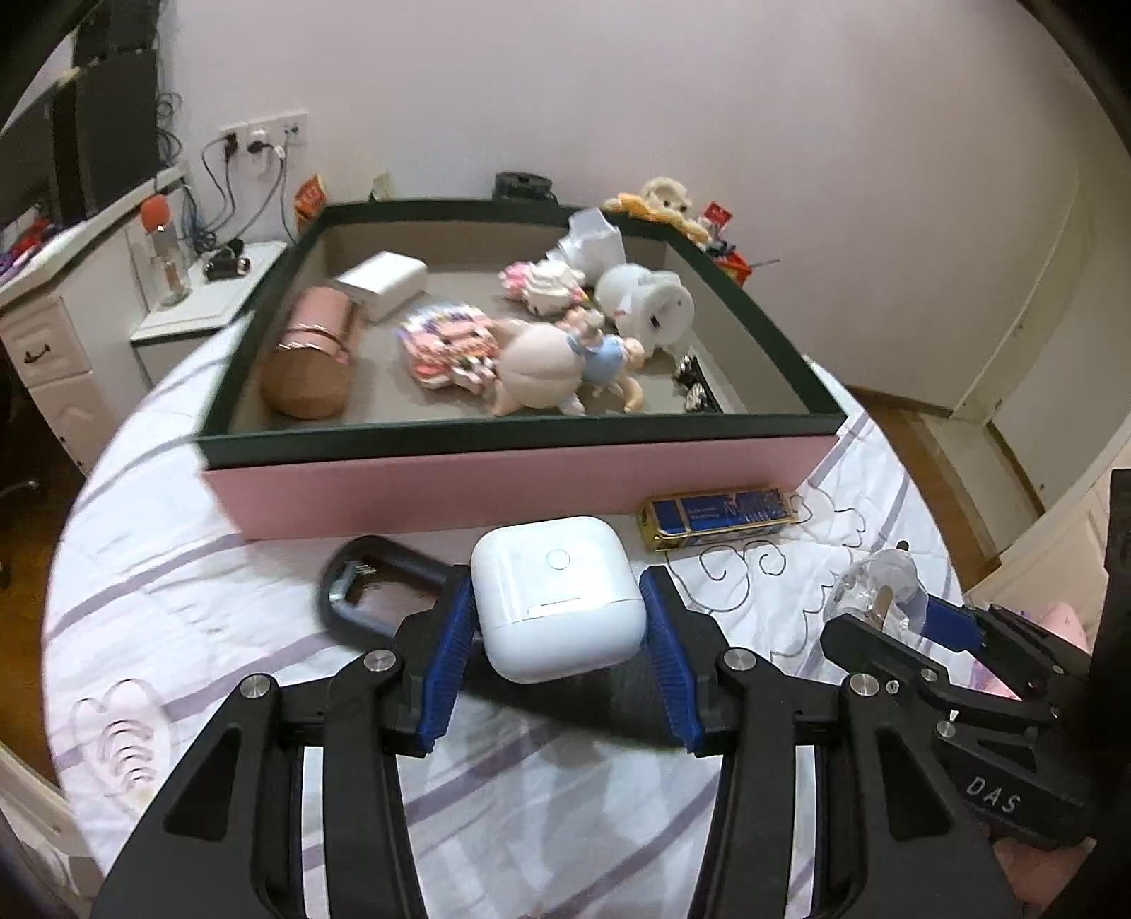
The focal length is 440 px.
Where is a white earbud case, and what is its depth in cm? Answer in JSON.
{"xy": [558, 594], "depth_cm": 10.1}
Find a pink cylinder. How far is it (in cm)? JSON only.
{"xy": [310, 354], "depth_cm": 16.2}
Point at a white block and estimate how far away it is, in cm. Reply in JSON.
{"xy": [381, 283], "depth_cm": 23.6}
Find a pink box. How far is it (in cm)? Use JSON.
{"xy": [508, 488], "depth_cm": 15.8}
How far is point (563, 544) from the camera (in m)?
0.11
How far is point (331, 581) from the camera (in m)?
0.14
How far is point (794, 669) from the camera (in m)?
0.15
